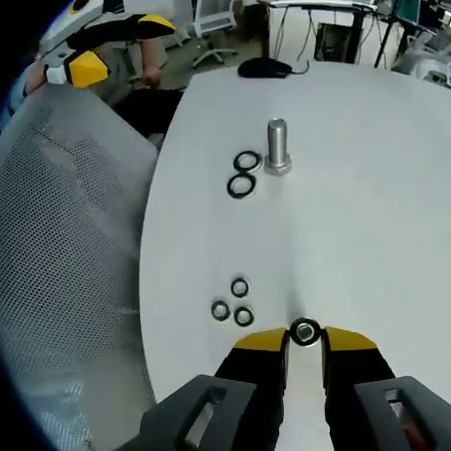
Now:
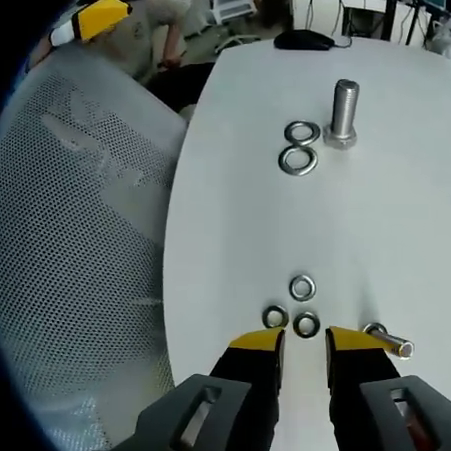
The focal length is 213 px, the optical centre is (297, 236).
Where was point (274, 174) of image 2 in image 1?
[224, 198]
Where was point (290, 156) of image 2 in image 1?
[236, 183]
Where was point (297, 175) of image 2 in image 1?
[241, 199]
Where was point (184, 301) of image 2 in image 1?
[154, 299]
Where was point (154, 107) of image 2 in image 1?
[130, 136]
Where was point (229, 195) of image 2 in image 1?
[188, 215]
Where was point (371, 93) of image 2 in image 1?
[318, 117]
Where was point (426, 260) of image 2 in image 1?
[347, 266]
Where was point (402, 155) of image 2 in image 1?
[333, 177]
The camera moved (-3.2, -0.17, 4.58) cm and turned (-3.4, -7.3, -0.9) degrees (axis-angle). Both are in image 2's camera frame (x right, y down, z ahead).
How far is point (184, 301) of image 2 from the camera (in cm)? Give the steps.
In image 1: (154, 299)
Lens distortion: too large to triangulate
Estimated depth ~ 15.1 cm
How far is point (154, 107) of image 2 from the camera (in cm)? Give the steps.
In image 1: (130, 136)
Lens distortion: too large to triangulate
Estimated depth ~ 17.7 cm
